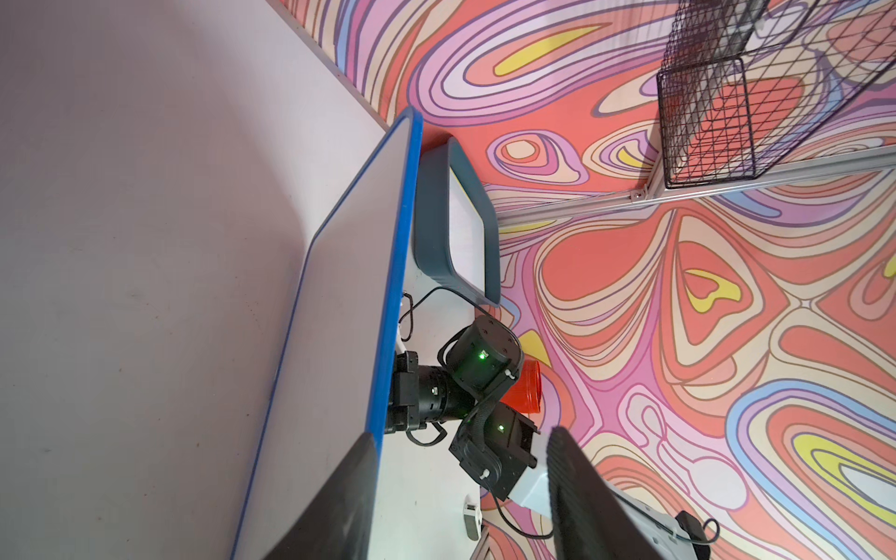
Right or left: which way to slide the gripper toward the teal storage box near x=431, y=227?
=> left
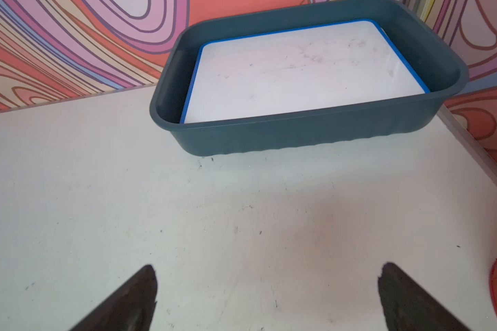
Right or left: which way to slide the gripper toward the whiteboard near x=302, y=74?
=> right
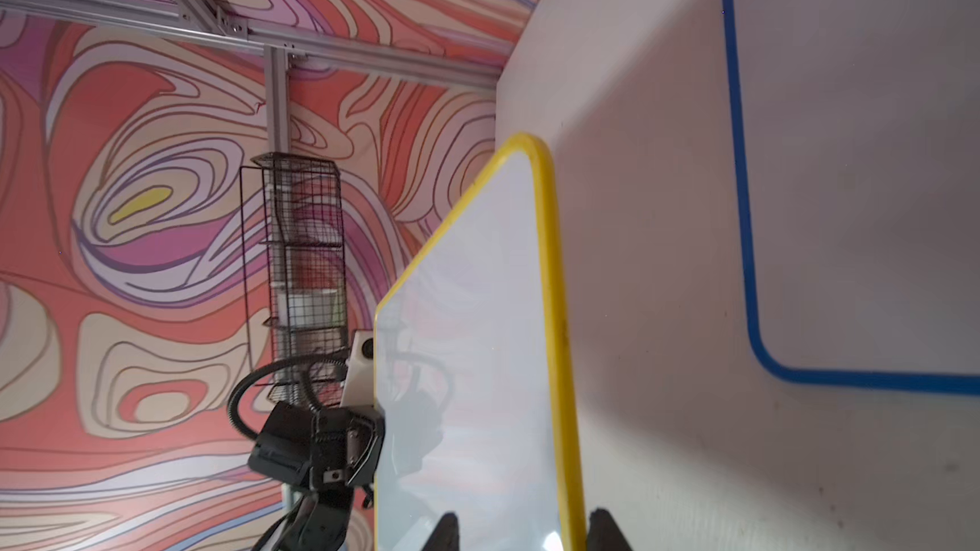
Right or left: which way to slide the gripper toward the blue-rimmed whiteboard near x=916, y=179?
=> right
